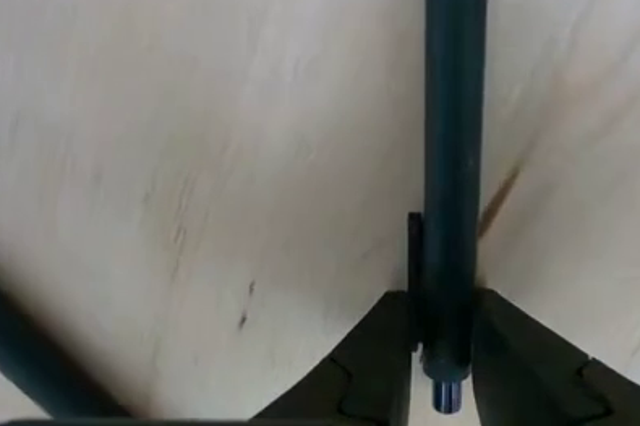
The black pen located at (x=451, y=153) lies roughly 3.5 centimetres from the fingertips.
